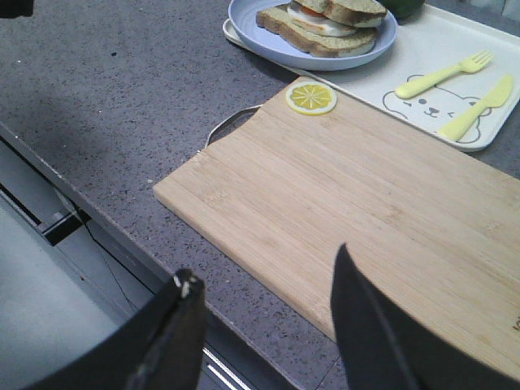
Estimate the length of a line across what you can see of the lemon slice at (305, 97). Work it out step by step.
True span: about 5.7 cm
Opposite edges: (286, 97), (336, 97)
Span in the image = 336 - 286 = 50 px
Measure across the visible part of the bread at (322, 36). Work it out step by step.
True span: about 16.1 cm
Opposite edges: (256, 19), (371, 49)
Span in the image = sqrt((371 - 256)^2 + (49 - 19)^2) = 119 px
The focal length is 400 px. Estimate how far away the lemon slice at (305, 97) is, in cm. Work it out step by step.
Distance from the camera = focal length * true span / span in the image = 400 * 5.7 / 50 = 45.6 cm
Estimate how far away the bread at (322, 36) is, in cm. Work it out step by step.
Distance from the camera = focal length * true span / span in the image = 400 * 16.1 / 119 = 54.1 cm
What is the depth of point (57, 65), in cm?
51.7
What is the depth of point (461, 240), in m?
0.34
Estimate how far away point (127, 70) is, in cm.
51.3
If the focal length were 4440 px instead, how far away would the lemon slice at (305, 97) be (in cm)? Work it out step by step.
Distance from the camera = focal length * true span / span in the image = 4440 * 5.7 / 50 = 506.2 cm
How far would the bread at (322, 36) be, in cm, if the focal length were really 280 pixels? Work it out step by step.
Distance from the camera = focal length * true span / span in the image = 280 * 16.1 / 119 = 37.9 cm
